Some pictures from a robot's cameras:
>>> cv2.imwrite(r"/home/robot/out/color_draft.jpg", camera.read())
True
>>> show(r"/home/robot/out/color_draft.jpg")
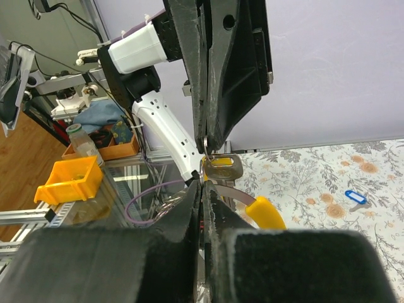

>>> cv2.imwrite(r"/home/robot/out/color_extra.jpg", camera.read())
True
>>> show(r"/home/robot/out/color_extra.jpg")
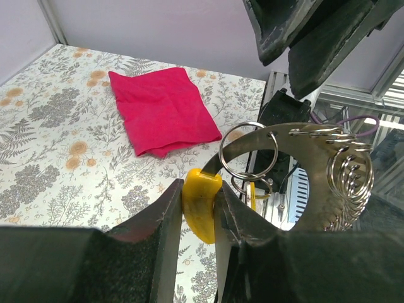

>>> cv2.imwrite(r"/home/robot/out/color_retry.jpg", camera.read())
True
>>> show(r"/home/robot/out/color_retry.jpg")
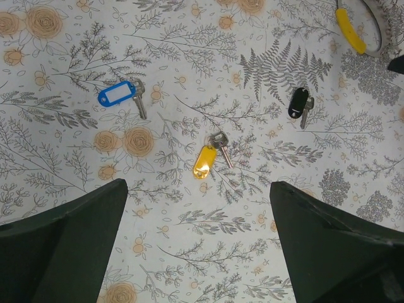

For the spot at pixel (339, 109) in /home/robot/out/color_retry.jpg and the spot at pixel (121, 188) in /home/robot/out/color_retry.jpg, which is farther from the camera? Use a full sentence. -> Of the spot at pixel (339, 109) in /home/robot/out/color_retry.jpg and the spot at pixel (121, 188) in /home/robot/out/color_retry.jpg, the more distant from the viewpoint is the spot at pixel (339, 109) in /home/robot/out/color_retry.jpg.
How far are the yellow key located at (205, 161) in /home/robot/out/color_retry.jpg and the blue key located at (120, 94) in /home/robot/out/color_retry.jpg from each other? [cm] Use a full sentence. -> In the real scene, the yellow key located at (205, 161) in /home/robot/out/color_retry.jpg and the blue key located at (120, 94) in /home/robot/out/color_retry.jpg are separated by 14.0 cm, point to point.
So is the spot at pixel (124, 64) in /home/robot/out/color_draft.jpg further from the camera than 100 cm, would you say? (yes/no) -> no
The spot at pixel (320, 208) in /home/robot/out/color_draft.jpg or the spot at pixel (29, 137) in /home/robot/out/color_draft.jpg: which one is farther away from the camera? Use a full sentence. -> Of the pair the spot at pixel (320, 208) in /home/robot/out/color_draft.jpg and the spot at pixel (29, 137) in /home/robot/out/color_draft.jpg, the one farther out is the spot at pixel (29, 137) in /home/robot/out/color_draft.jpg.
